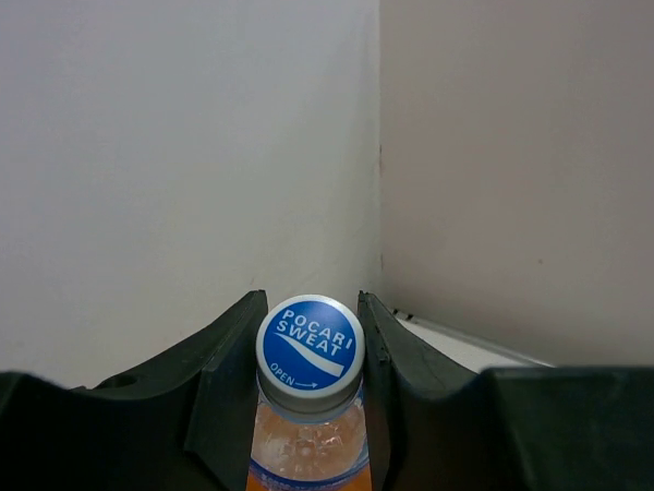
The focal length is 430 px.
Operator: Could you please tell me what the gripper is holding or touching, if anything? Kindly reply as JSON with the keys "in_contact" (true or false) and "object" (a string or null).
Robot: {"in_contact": true, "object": "bottle with a blue and white cap"}
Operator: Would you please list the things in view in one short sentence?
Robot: There is a capped plastic bottle, a pair of black gripper jaws, two plain walls meeting at a corner, and a white surface on the right.
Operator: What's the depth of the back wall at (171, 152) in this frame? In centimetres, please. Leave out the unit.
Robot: 39.2
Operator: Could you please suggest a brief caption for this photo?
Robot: Gripper holding a Pocari Sweat bottle
